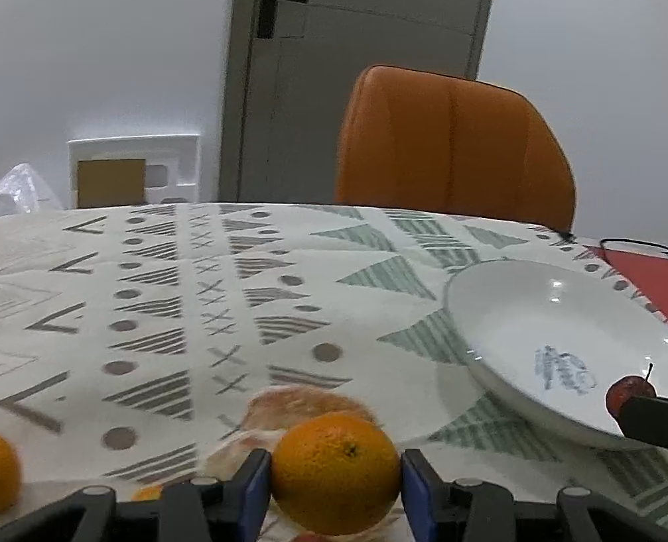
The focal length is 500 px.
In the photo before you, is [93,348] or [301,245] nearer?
[93,348]

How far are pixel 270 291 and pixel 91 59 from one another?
58.92 inches

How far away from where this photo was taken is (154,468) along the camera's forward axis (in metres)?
0.21

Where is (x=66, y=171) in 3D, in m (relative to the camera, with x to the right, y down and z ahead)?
(-0.943, -0.384, 1.550)

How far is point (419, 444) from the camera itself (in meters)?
0.25

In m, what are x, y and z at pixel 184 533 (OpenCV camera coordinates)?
(-0.026, 0.044, 0.073)

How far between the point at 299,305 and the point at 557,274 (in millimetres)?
219

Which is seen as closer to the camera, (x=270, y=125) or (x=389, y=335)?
(x=389, y=335)

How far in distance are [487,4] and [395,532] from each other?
6.154ft

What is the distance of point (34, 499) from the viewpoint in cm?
18.3

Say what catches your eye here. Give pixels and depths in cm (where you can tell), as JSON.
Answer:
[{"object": "peeled citrus", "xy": [307, 406]}, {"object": "worktop", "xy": [184, 312], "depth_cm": 33.2}]

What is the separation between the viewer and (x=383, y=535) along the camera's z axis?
0.19 metres

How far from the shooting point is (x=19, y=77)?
1.36 meters

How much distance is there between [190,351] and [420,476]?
0.20m

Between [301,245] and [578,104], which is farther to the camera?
[578,104]

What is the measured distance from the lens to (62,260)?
1.261 feet

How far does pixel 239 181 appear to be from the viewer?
68.17 inches

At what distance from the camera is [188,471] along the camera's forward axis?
0.22 m
